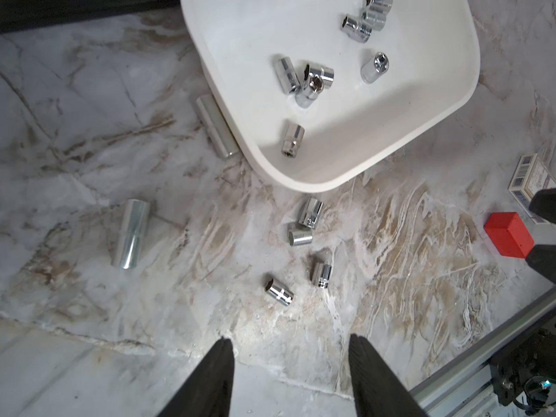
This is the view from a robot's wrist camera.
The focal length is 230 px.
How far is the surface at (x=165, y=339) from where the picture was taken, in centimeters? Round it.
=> Roughly 19 cm from the viewpoint.
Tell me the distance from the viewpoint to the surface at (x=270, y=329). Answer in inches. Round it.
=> Depth: 9 in.
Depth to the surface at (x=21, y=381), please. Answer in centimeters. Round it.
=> That's 17 cm.
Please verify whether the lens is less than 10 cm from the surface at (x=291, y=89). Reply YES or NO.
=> NO
